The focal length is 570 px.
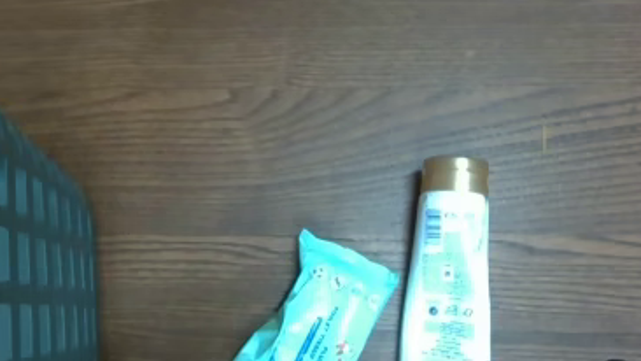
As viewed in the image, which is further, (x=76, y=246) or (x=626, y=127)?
(x=626, y=127)

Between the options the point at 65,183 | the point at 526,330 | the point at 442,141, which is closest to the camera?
the point at 65,183

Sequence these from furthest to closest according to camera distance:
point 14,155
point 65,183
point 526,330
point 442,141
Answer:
point 442,141
point 526,330
point 65,183
point 14,155

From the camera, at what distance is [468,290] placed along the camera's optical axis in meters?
0.400

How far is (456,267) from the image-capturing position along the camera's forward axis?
0.406 m

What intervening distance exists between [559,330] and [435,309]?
0.336 ft

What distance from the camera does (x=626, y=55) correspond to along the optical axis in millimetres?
480

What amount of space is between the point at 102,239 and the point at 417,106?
27.7cm

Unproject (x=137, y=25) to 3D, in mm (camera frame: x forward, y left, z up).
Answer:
(487, 159, 135)

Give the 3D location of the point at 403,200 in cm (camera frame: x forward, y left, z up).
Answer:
(45.3, -6.5, -1.6)

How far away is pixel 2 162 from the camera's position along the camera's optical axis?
26.6 centimetres

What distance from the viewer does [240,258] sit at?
44.3cm

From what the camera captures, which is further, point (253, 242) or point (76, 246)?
point (253, 242)

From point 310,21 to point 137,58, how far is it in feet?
0.497

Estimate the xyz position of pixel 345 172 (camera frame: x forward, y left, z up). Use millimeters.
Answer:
(458, -20, 6)

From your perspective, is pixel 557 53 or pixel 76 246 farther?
pixel 557 53

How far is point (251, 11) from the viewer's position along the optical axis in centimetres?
48.9

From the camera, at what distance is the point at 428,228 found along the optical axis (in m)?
0.416

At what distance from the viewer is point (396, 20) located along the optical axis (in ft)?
1.599

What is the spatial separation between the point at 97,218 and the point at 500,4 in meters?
0.378

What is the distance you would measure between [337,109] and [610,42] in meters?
0.231

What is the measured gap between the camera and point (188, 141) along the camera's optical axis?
464mm

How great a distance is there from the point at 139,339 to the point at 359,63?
0.929 feet
